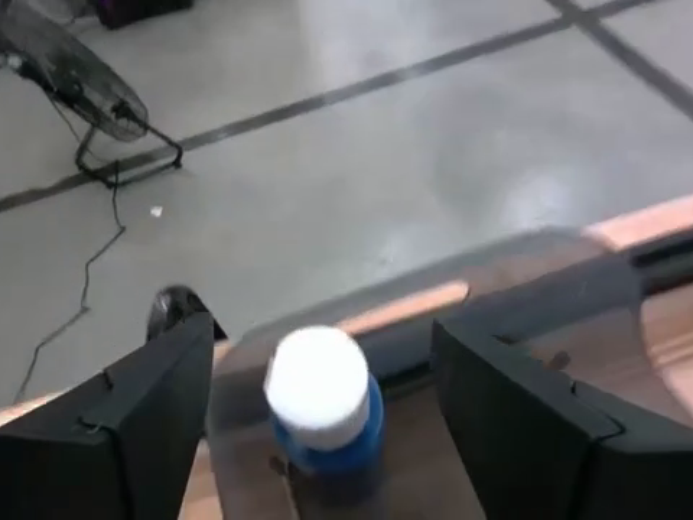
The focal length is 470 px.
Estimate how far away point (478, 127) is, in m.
1.456
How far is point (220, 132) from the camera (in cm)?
170.0
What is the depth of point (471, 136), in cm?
144.2
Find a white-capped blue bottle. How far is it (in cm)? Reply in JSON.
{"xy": [324, 396], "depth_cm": 11.5}
